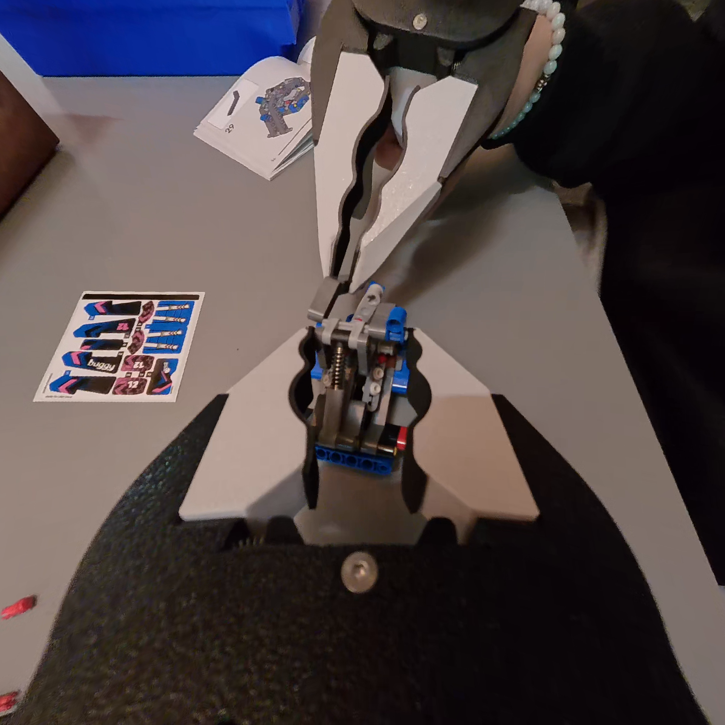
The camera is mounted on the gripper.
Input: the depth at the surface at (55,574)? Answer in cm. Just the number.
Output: 14.5
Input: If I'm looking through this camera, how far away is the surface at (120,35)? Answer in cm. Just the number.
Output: 29.4
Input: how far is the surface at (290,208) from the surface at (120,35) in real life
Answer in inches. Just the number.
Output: 10.4
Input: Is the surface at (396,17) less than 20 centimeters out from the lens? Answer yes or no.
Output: Yes.
